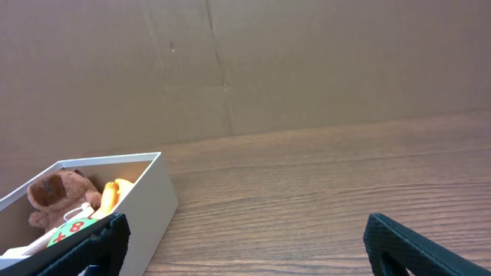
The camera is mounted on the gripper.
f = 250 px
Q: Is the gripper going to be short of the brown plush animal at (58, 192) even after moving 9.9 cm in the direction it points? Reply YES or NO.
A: YES
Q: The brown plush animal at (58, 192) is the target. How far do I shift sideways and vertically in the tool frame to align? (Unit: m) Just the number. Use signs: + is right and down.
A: -0.256, 0.139
